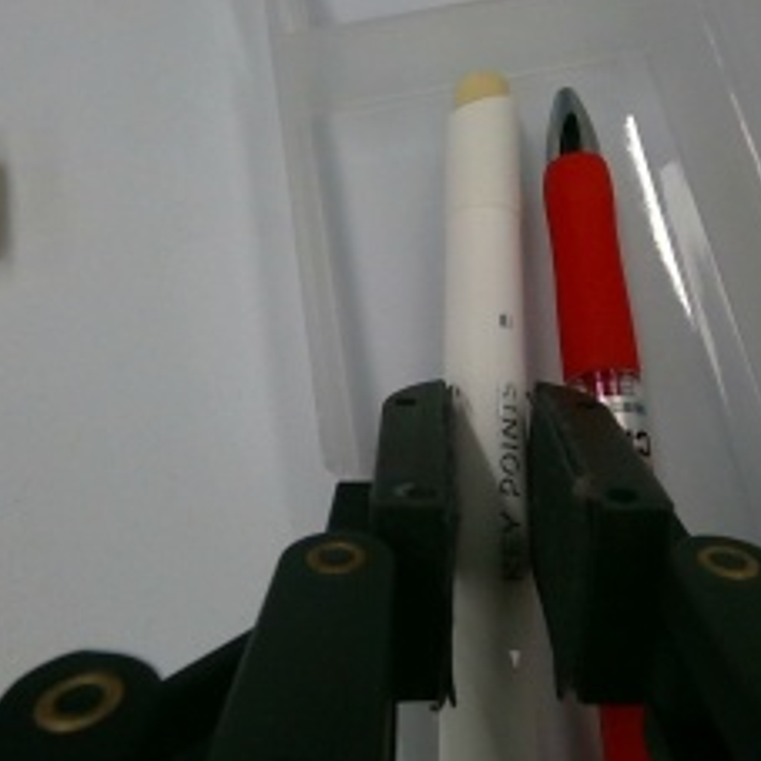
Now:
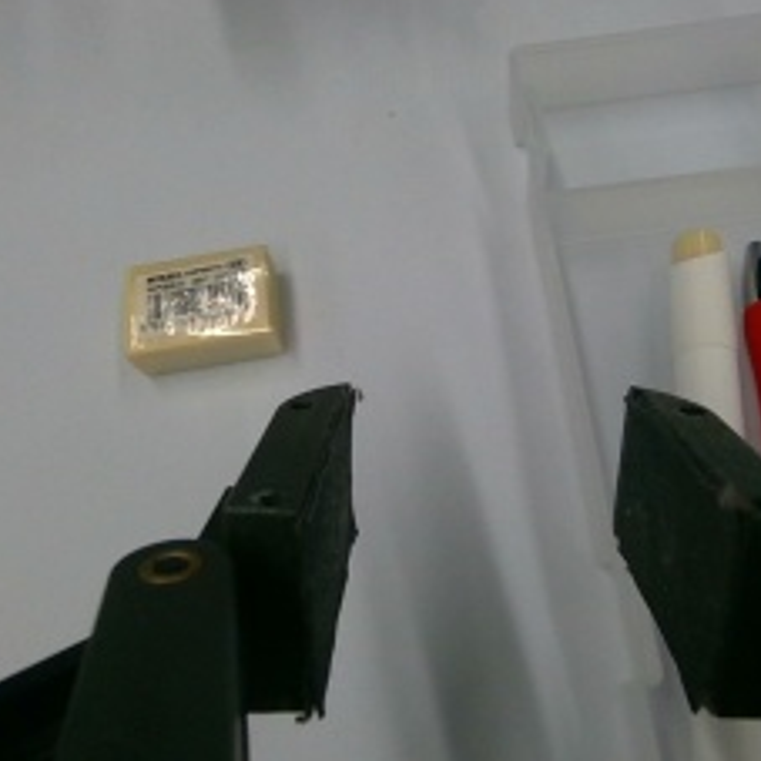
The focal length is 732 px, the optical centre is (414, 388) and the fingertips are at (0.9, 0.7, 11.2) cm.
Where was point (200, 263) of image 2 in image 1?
out of view
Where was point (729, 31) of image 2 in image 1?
out of view
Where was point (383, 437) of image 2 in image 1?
[108, 350]
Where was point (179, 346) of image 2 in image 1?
out of view
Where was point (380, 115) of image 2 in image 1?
out of view
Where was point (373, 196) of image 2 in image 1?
[109, 62]
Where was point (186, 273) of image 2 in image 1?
out of view
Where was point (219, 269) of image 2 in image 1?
out of view
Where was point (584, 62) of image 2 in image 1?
out of view
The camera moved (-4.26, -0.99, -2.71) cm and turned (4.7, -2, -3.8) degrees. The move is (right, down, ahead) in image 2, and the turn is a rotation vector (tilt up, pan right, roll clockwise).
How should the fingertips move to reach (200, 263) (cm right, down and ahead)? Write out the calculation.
Match in image 1: out of view, so can't triangulate
Depth by eye: about 16.2 cm
Right of the camera = (x - centre x) * depth / focal length = (200 - 414) * 16.2 / 732 = -4.7 cm
Down from the camera = (y - centre y) * depth / focal length = (263 - 388) * 16.2 / 732 = -2.8 cm
Offset = (right, down, depth) - fingertips = (-4.7, -2.8, 16.2) - (0.9, 0.7, 11.2) = (-5.6, -3.5, 5.0) cm
Between the fingers? no
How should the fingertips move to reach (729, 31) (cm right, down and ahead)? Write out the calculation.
Match in image 1: out of view, so can't triangulate
Depth by eye: about 17.4 cm
Right of the camera: about 7.6 cm
Down from the camera: about -8.6 cm
Offset = (right, down, depth) - fingertips = (7.6, -8.6, 17.4) - (0.9, 0.7, 11.2) = (6.7, -9.3, 6.2) cm
Between the fingers? no
